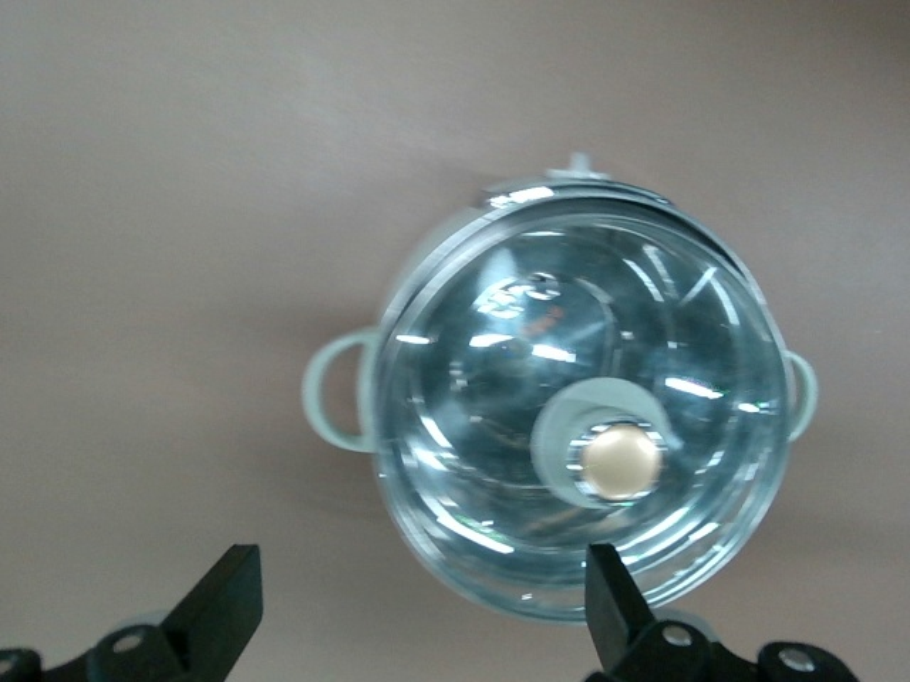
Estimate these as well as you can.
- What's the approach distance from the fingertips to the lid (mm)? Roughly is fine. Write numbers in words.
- one hundred seventeen millimetres
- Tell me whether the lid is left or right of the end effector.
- right
